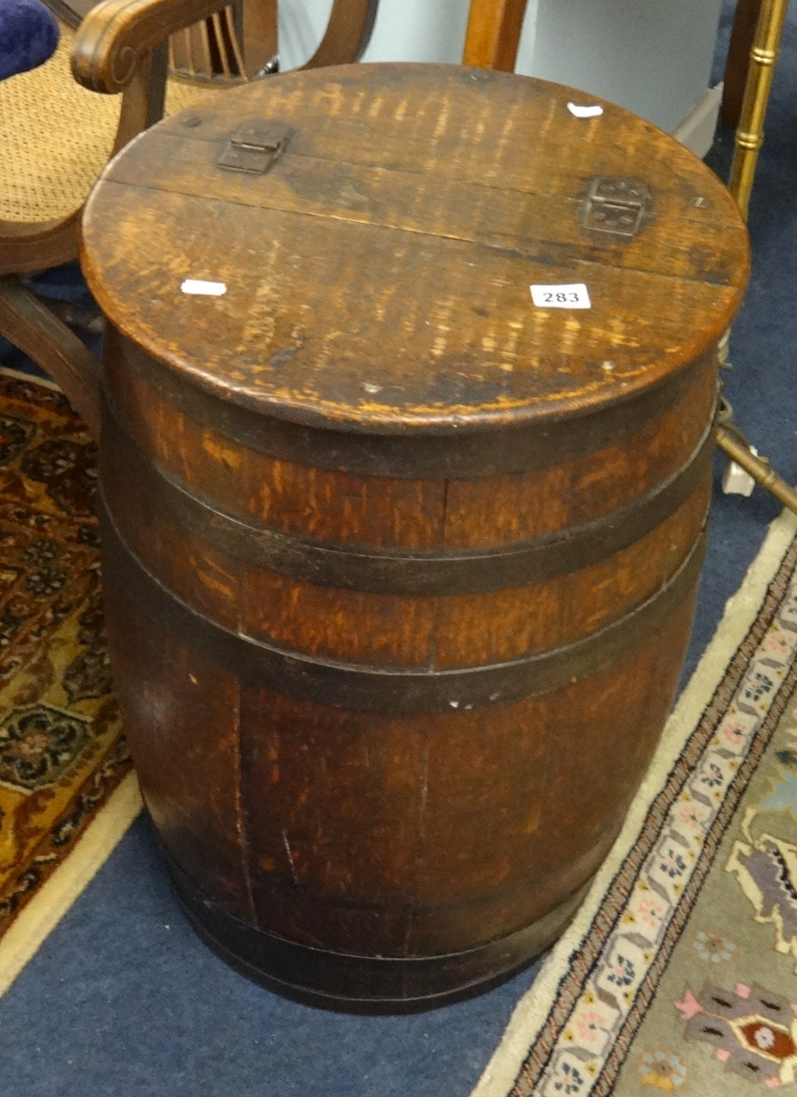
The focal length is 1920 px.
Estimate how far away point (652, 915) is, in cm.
165.7
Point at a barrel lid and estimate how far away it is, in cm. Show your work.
Location: (417, 250)
Edges: (82, 240), (746, 261)
Size in the image = √((746 - 82)² + (261 - 240)²) = 664 px
Real size ≈ 46.2 cm
Distance from the camera = focal length · real size / size in the image = 1920 · 46.2 / 664 = 133.6 cm
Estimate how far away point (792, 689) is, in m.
1.875
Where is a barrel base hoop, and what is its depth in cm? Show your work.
Location: (364, 970)
Edges: (199, 937), (528, 963)
Size in the image = √((528 - 199)² + (963 - 937)²) = 330 px
Real size ≈ 26.7 cm
Distance from the camera = focal length · real size / size in the image = 1920 · 26.7 / 330 = 155.3 cm
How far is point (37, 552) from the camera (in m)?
1.969
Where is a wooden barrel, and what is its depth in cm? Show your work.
Location: (399, 506)
Edges: (367, 1006), (432, 71)
Size in the image = √((432 - 367)² + (1006 - 71)²) = 937 px
Real size ≈ 65.0 cm
Distance from the camera = focal length · real size / size in the image = 1920 · 65.0 / 937 = 133.2 cm
